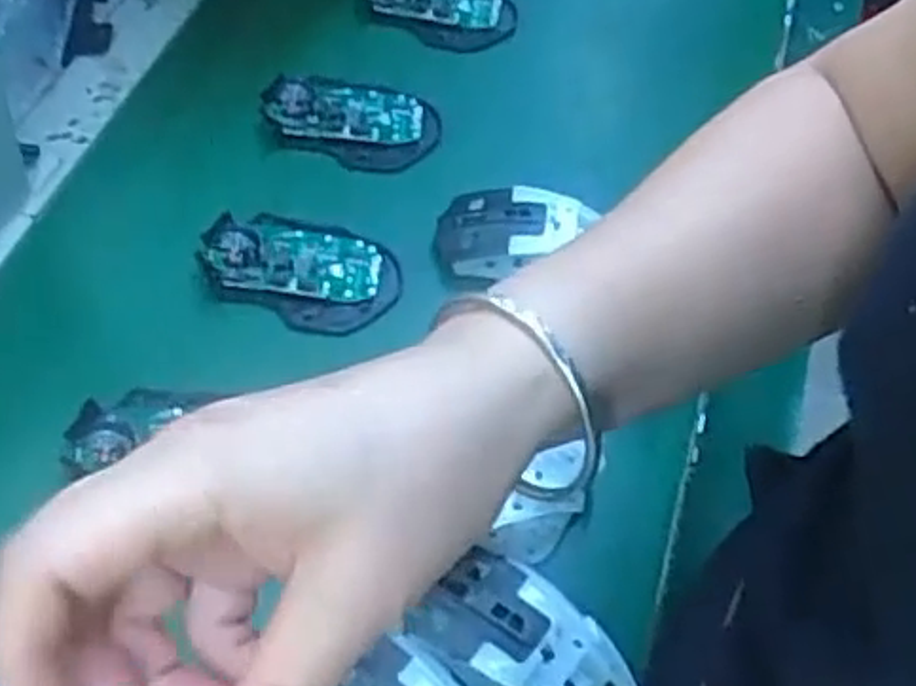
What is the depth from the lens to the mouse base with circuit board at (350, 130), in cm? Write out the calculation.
Edge pixels: (260, 111), (440, 139)
Actual size across the view ≈ 11.9 cm
Size in the image = √((440 - 260)² + (139 - 111)²) = 182 px
Focal length ≈ 1110 px
Depth = focal length · actual size / size in the image = 1110 · 11.9 / 182 = 72.6 cm
